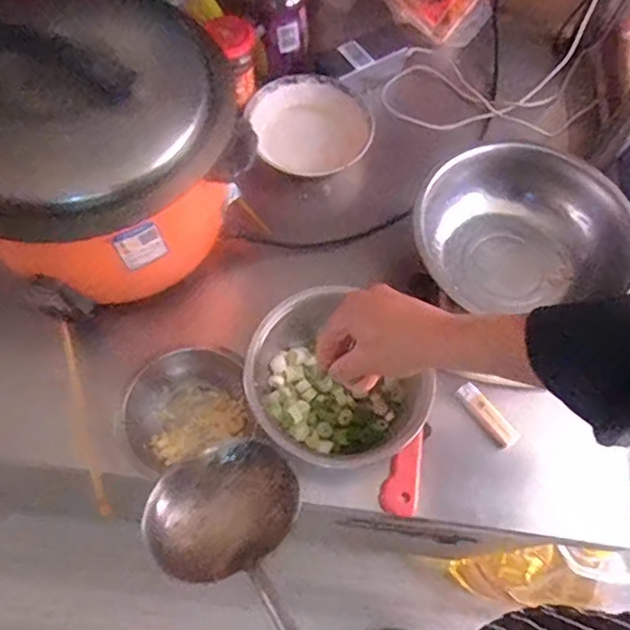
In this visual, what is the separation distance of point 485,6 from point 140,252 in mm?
655

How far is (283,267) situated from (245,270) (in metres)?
0.05

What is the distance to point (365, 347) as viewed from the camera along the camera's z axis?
53.1 cm

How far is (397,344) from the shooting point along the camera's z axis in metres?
0.52

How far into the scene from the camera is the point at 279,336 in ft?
2.20

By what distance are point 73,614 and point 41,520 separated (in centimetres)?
21.6

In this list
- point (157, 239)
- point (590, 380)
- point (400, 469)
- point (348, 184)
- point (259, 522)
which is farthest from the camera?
point (348, 184)

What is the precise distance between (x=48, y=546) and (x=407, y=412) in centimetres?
104.5

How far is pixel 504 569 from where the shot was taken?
1266 mm

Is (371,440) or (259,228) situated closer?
(371,440)

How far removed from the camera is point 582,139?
920 mm

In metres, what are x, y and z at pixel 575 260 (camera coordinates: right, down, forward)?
(0.306, -0.063, 0.701)

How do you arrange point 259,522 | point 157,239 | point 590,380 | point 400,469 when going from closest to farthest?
point 590,380 → point 259,522 → point 157,239 → point 400,469

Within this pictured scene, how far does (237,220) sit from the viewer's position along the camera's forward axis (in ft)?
2.43

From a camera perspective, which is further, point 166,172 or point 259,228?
point 259,228

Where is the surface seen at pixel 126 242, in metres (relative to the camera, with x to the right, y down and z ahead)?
(-0.177, -0.068, 0.561)

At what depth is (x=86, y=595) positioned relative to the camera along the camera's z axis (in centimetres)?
132.0

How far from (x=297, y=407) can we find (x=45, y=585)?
1022mm

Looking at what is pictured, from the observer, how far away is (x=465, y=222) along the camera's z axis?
70.9cm

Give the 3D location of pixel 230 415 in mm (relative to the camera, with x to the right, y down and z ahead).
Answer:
(-91, 109, 651)

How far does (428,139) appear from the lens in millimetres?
844

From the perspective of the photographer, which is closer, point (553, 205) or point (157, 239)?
point (157, 239)

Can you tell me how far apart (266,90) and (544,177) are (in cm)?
37.5
